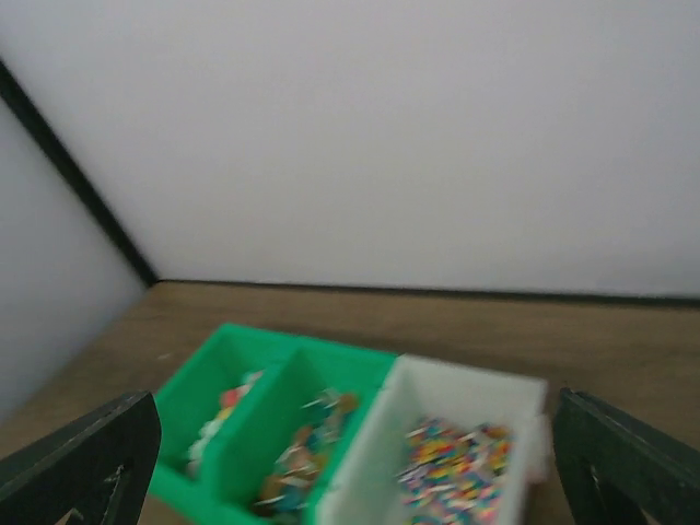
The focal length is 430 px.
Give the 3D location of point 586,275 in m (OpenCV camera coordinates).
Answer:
(0.266, 0.014, 0.472)

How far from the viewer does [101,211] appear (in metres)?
0.819

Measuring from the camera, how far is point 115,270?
2.865 feet

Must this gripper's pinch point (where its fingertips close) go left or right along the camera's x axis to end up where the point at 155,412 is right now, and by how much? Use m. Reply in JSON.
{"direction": "left", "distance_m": 0.045}

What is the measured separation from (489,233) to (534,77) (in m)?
0.177

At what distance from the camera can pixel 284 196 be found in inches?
23.34

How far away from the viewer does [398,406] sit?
1.201ft

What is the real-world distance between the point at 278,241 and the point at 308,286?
88 millimetres

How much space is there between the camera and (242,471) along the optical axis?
0.387m

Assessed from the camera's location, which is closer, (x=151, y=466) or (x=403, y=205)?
(x=151, y=466)

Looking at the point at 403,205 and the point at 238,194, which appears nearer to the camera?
the point at 403,205

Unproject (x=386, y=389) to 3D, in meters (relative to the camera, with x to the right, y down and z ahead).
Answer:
(0.032, 0.107, 0.357)

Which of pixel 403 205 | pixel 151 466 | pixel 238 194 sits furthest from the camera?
pixel 238 194

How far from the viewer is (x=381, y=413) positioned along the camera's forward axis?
34.4 cm

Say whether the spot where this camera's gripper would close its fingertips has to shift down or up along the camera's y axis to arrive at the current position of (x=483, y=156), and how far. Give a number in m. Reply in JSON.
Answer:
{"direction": "up", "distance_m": 0.142}

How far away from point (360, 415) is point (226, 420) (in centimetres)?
12.8

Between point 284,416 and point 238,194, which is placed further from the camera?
point 238,194

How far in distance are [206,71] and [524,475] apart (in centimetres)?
52.5

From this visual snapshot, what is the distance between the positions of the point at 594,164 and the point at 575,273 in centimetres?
13.5

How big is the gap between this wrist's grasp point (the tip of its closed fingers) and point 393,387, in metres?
0.276

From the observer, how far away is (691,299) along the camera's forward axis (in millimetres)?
426

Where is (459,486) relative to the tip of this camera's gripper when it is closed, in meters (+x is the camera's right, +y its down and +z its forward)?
(0.085, 0.137, 0.230)

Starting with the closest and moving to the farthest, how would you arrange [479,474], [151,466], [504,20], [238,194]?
1. [151,466]
2. [479,474]
3. [504,20]
4. [238,194]

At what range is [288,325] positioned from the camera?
1.967 ft

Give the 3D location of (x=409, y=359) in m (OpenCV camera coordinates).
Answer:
(0.053, 0.083, 0.366)

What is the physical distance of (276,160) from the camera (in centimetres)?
55.6

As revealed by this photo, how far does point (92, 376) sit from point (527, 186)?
67.9 cm
